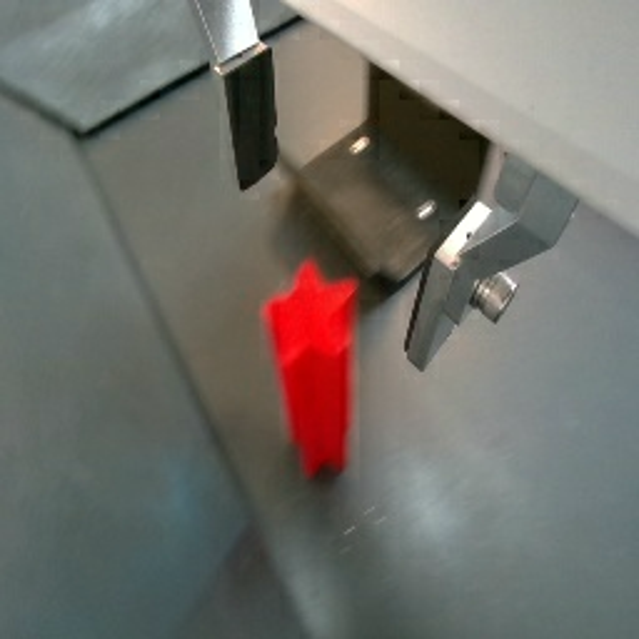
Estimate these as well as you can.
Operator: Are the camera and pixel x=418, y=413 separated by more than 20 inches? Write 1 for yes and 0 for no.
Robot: 0
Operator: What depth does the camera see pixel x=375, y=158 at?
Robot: 12.8 inches
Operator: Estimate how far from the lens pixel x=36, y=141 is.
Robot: 13.1 inches
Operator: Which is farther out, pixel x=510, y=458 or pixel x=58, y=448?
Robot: pixel x=510, y=458
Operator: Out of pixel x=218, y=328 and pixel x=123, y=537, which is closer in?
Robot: pixel x=123, y=537
